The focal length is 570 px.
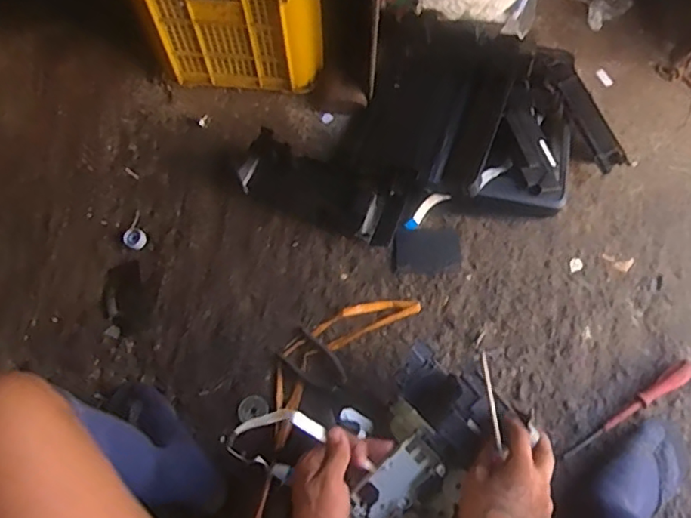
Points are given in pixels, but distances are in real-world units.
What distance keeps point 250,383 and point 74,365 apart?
329mm

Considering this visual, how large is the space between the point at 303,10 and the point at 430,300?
0.559m

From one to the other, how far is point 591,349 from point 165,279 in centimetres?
79.0

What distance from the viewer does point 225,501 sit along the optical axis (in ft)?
2.986

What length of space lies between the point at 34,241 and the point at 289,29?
65.0 centimetres

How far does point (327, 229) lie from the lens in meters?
1.085

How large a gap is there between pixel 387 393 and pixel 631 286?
0.491m

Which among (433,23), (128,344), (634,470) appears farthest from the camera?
(433,23)

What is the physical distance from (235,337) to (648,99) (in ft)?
3.162

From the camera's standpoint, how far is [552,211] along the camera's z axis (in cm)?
108.3

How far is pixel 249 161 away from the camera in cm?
110.4

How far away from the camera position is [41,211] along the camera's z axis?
45.77 inches

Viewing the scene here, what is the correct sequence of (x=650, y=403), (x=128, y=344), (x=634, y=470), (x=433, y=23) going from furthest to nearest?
(x=433, y=23)
(x=128, y=344)
(x=650, y=403)
(x=634, y=470)

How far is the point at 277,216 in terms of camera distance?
43.41 inches

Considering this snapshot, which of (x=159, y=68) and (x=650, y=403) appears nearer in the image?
(x=650, y=403)

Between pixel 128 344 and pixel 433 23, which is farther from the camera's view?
pixel 433 23

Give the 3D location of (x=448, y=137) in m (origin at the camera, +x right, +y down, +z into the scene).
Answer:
(0.193, -0.228, 1.076)

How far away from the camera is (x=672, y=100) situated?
1.184 metres

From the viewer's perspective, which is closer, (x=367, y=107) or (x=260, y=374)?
(x=260, y=374)

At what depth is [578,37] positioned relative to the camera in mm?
1238

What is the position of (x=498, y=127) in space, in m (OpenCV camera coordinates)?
(0.284, -0.246, 1.067)

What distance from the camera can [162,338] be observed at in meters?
1.047

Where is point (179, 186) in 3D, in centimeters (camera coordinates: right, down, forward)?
(-33.4, -14.6, 115.5)
